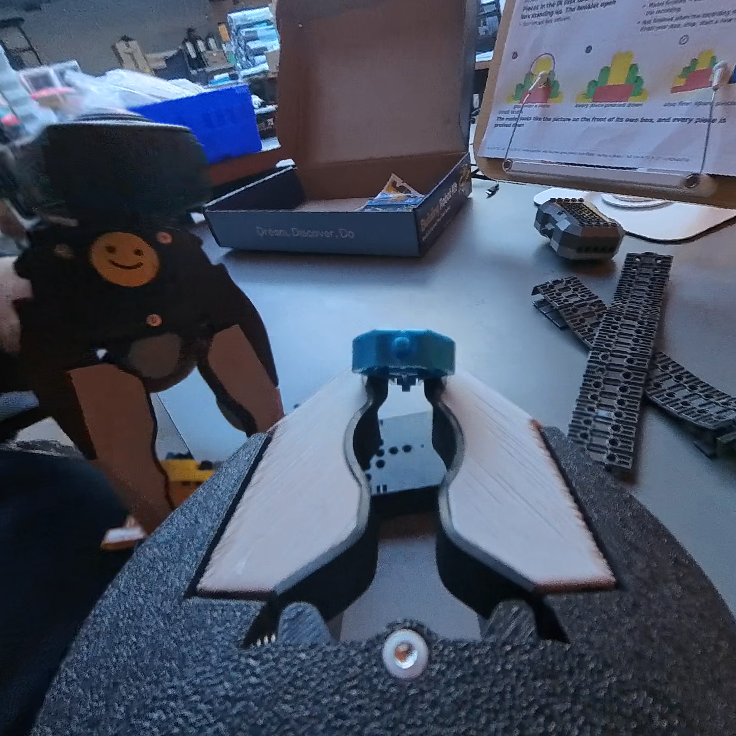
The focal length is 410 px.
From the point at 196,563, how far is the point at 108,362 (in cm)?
16.4

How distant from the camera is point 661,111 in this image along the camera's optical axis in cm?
36.1

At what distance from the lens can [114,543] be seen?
23.1 centimetres

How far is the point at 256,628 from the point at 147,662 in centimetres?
1.4

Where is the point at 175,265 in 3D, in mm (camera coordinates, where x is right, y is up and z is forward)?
(-93, 49, 218)

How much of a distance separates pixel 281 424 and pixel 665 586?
0.081 meters

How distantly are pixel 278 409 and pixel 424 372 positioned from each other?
153 mm

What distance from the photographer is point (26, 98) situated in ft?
11.883

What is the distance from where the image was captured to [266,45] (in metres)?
3.933

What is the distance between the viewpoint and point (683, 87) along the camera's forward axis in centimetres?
34.9

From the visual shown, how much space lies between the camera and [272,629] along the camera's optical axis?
0.197ft

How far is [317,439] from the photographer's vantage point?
0.093m

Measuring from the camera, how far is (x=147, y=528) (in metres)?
0.200

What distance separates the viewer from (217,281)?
22.9 centimetres

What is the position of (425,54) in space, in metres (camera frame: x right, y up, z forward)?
(0.090, 0.451, 0.623)

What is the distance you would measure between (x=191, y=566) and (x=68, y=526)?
0.758ft

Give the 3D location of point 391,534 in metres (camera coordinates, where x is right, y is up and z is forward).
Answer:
(0.014, -0.093, 0.220)

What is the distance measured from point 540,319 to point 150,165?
0.992ft
